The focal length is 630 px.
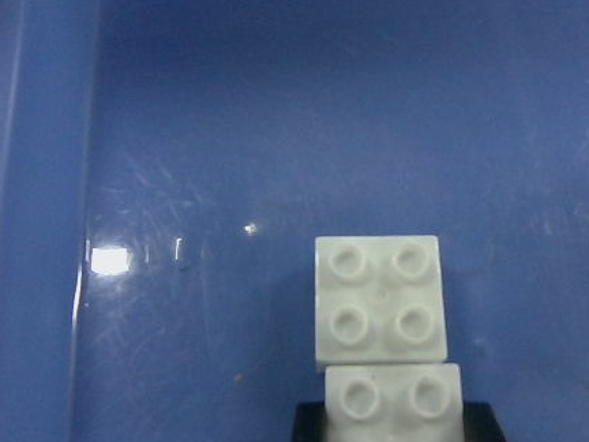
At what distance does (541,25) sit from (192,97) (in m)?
0.120

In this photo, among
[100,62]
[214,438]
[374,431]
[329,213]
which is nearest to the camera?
[374,431]

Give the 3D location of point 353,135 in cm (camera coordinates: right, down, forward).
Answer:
(1.9, -2.7, 19.7)

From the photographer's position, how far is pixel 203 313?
0.581 feet

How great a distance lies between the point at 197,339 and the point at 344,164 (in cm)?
6.7

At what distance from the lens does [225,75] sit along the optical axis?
0.207 meters

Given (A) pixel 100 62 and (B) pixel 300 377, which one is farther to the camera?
(A) pixel 100 62

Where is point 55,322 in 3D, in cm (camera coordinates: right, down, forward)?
(-6.3, 2.7, 17.3)

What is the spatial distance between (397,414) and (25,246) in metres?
0.102

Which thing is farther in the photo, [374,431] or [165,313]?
[165,313]

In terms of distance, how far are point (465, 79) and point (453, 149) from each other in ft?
0.088

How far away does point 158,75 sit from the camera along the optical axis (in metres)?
0.208

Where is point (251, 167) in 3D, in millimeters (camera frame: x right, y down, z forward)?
(-13, -16, 194)

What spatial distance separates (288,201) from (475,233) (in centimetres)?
5.6

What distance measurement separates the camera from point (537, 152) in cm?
19.3

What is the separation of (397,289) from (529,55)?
0.340 ft

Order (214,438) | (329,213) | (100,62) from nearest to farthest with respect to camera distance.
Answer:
(214,438) → (329,213) → (100,62)

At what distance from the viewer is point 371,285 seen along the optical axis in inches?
6.15

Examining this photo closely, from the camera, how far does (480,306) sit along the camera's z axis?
0.175 m

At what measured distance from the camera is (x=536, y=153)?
0.192 m

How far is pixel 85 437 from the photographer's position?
166 mm

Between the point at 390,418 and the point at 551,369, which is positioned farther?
the point at 551,369

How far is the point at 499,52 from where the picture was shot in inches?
8.16
